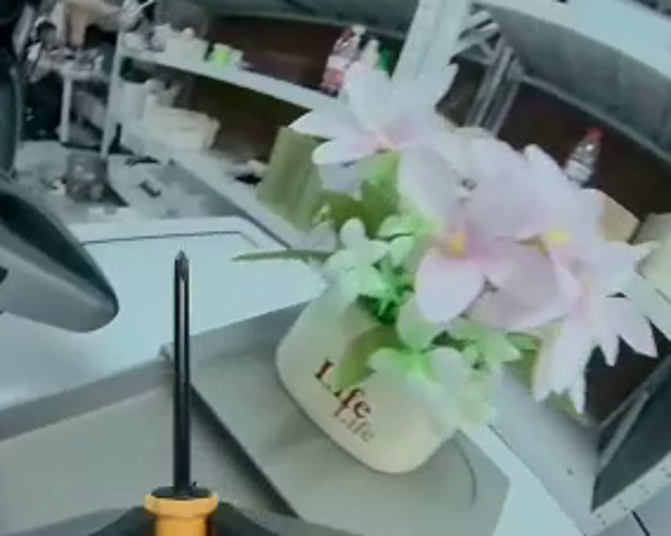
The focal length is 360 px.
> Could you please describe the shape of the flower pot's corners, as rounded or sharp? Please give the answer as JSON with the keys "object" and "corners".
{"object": "flower pot", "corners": "rounded"}
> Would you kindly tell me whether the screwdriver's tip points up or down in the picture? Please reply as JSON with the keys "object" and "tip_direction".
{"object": "screwdriver", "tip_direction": "up"}
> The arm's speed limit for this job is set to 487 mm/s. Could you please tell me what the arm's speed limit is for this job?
487 mm/s
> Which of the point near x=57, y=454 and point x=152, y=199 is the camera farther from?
point x=152, y=199
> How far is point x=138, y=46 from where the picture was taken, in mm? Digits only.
1758
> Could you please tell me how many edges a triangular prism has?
Nine edges
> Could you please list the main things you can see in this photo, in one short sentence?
There is a screwdriver, a white pot of artificial-looking pink flowers, a grey tray-like surface, and shelves with bottles in the background.
